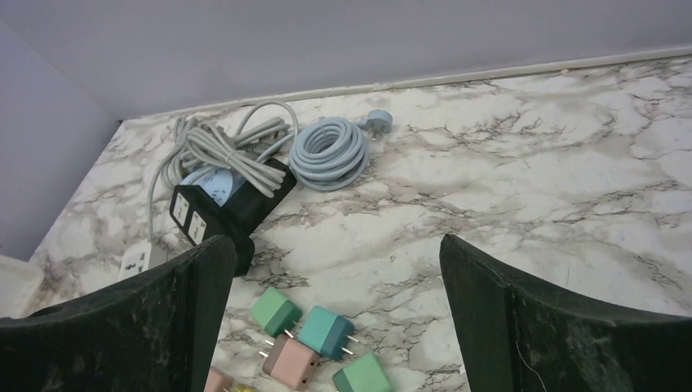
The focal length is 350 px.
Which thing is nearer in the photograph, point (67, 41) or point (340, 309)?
point (340, 309)

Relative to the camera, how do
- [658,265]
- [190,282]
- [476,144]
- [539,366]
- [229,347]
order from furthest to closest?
1. [476,144]
2. [229,347]
3. [658,265]
4. [190,282]
5. [539,366]

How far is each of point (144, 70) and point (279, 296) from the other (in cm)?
53.6

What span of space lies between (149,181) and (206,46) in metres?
0.258

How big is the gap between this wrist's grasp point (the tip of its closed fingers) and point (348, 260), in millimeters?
283

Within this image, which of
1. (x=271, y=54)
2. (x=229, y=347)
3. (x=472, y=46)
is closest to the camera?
(x=229, y=347)

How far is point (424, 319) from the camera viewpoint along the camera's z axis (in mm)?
364

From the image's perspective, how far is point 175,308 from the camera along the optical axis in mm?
100

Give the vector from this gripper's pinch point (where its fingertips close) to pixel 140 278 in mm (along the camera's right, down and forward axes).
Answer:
(-52, 3, -52)

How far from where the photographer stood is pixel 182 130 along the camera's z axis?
0.672m

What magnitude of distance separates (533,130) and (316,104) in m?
0.339

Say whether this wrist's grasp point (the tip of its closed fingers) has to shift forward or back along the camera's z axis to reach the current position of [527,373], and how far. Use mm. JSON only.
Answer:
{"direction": "back", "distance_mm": 73}

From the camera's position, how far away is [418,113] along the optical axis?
0.524 metres

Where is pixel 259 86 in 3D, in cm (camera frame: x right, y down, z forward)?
(-16.2, -20.6, 64.8)

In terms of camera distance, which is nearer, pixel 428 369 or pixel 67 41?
pixel 428 369

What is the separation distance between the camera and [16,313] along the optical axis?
53.8 centimetres

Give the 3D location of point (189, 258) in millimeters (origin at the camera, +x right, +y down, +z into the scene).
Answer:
(-51, 19, 113)

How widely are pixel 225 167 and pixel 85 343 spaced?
0.454m

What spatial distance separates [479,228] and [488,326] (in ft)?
1.053

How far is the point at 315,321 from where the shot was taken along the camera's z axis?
1.217 feet

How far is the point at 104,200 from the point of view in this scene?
64.4cm

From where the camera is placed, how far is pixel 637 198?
0.364 metres

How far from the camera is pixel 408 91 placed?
55.6cm

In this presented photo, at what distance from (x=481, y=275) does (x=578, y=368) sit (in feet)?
0.140

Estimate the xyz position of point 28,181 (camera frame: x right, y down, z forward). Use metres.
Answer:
(-0.600, -0.031, 0.657)

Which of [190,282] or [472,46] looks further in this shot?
[472,46]

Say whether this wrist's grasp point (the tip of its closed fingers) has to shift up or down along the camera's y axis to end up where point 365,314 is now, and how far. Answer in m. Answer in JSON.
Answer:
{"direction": "down", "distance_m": 0.107}
